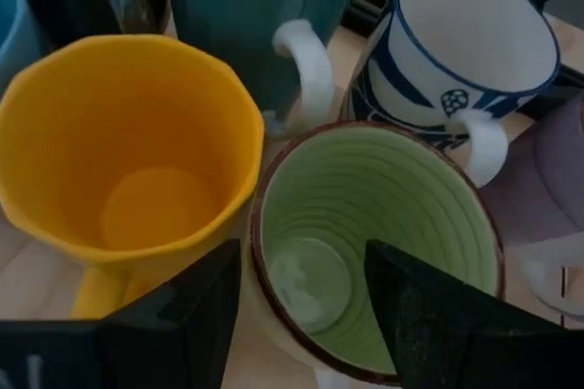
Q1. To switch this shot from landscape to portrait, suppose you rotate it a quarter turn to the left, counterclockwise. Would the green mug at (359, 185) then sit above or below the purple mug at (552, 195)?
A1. below

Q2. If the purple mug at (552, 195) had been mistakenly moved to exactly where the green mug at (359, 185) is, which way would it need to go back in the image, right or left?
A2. right

